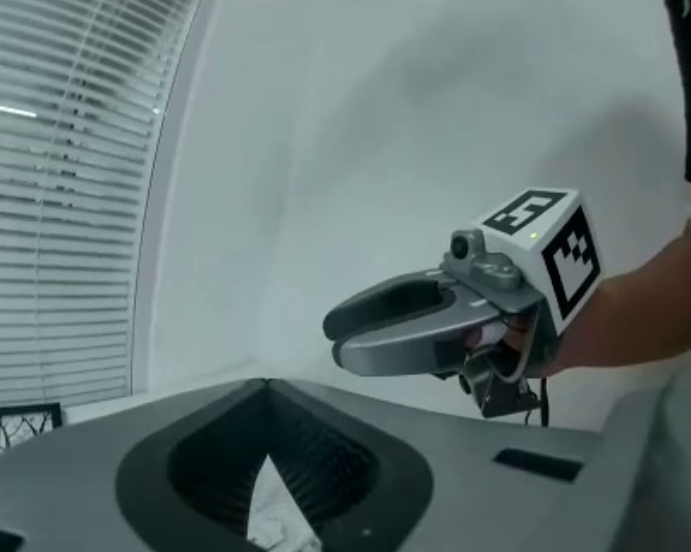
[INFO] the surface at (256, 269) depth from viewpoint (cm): 58
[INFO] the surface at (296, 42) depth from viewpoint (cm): 49
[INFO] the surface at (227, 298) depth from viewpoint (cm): 53
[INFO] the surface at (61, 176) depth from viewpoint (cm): 21
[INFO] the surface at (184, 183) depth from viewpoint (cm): 39
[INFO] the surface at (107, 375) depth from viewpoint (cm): 34
